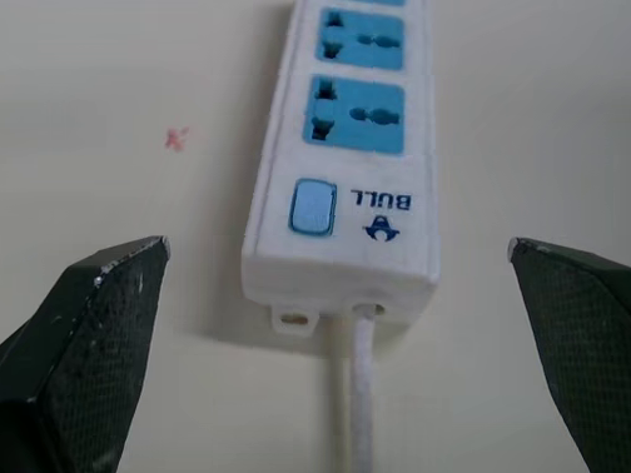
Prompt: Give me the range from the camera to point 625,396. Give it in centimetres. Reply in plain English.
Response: The distance between the lens and point 625,396 is 7.0 cm.

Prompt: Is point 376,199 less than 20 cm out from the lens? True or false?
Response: true

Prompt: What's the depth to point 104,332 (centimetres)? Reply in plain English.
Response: In this image, the depth of point 104,332 is roughly 7.0 cm.

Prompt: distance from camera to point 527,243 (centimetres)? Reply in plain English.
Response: The estimated depth of point 527,243 from the camera is 9.8 cm.

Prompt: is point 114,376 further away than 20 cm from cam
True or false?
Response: false

